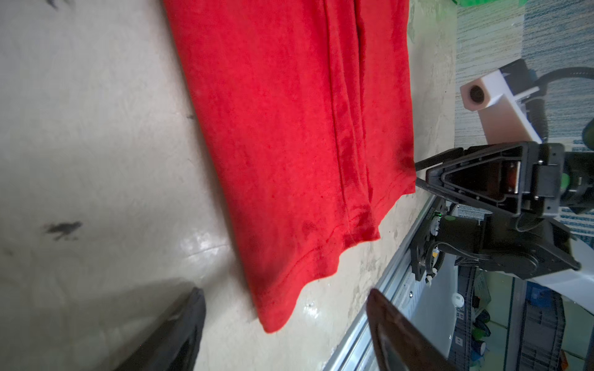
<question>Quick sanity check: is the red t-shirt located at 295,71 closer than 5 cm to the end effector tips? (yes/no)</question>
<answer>No</answer>
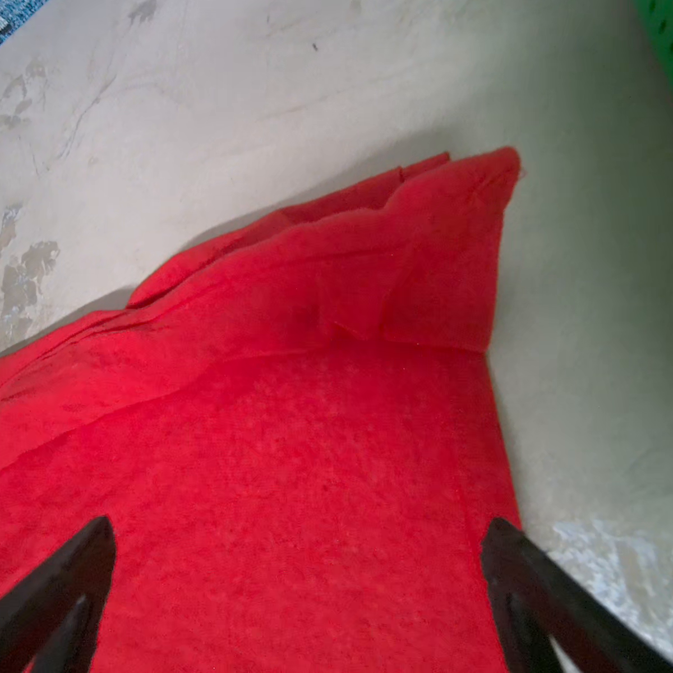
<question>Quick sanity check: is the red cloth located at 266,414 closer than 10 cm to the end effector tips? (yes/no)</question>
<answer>Yes</answer>
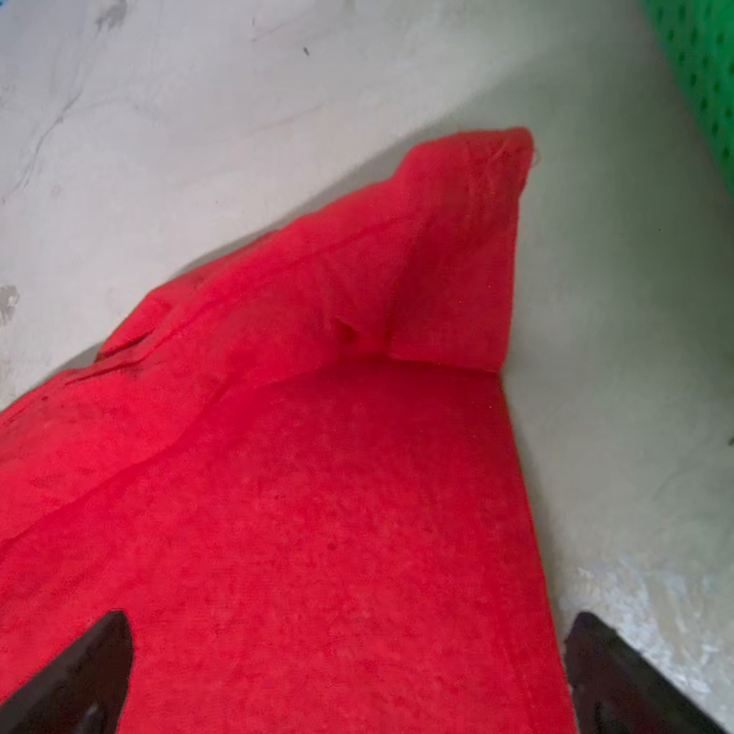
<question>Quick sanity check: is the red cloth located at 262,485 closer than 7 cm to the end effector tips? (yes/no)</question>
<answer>No</answer>
